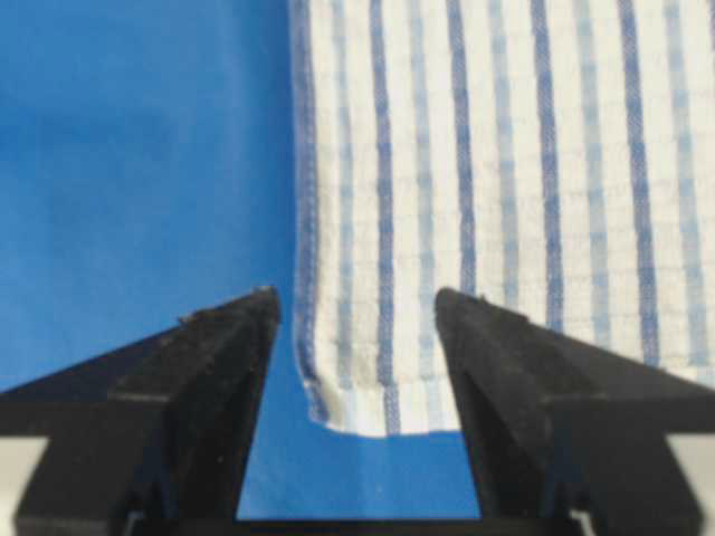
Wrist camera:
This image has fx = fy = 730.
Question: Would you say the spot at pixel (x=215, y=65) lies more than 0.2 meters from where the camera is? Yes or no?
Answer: Yes

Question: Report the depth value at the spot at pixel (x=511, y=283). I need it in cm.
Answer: The camera is 23.7 centimeters from the spot at pixel (x=511, y=283).

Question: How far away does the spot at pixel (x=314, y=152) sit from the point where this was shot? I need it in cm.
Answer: The depth is 25.4 centimeters.

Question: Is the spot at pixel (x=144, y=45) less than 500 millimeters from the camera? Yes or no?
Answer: Yes

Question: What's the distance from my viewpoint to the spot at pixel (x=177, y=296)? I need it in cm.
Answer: Looks like 25.8 centimeters.

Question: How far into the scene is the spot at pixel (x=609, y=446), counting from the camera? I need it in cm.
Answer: Roughly 7.9 centimeters.

